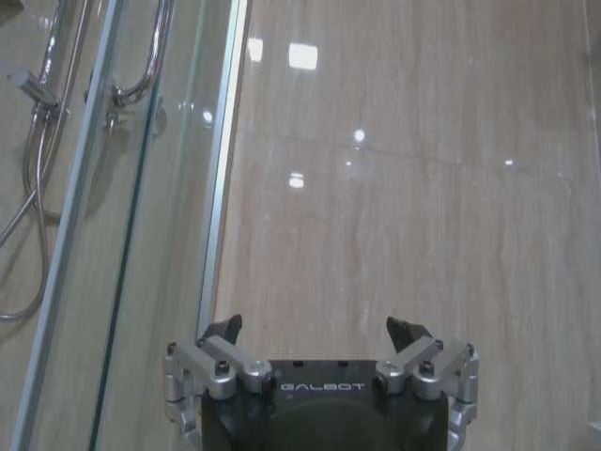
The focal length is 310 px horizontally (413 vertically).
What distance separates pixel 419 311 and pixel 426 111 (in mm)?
307

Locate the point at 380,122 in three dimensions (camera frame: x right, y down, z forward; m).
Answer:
(0.158, -0.161, 0.626)

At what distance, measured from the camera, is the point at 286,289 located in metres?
0.562

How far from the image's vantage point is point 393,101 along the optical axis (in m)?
0.633

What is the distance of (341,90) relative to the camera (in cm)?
62.9

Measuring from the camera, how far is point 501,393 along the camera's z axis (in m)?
0.548

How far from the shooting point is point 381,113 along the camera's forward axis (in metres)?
0.629

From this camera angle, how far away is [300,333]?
1.810 feet

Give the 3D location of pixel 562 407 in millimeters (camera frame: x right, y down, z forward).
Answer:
(467, 243, 547)

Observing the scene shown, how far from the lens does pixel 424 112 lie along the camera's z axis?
632 millimetres

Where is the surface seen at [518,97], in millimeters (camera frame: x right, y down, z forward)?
(457, -207, 645)

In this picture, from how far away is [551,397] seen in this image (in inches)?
21.62

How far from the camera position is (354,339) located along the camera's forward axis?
1.817 feet
